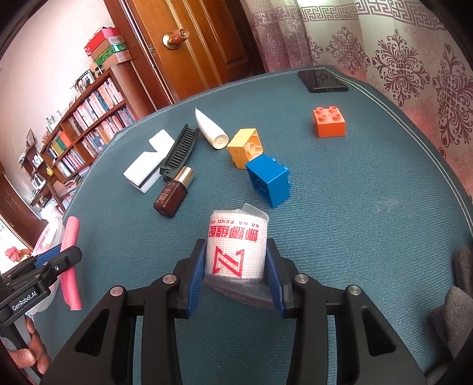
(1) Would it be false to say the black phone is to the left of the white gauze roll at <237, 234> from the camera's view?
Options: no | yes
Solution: yes
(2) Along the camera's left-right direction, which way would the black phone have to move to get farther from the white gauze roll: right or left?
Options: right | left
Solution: right
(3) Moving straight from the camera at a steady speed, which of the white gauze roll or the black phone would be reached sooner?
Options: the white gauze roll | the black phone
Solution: the white gauze roll
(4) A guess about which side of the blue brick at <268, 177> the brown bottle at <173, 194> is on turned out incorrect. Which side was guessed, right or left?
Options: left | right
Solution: right
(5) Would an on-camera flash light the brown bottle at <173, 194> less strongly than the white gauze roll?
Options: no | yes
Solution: yes
